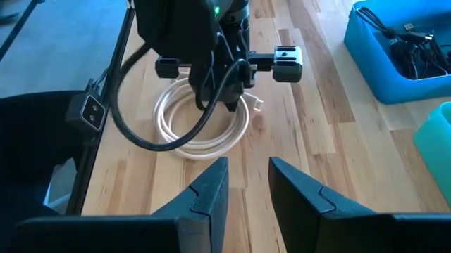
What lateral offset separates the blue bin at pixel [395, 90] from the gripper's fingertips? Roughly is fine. That's 23 centimeters to the right.
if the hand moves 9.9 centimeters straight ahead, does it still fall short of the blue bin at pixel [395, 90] yes
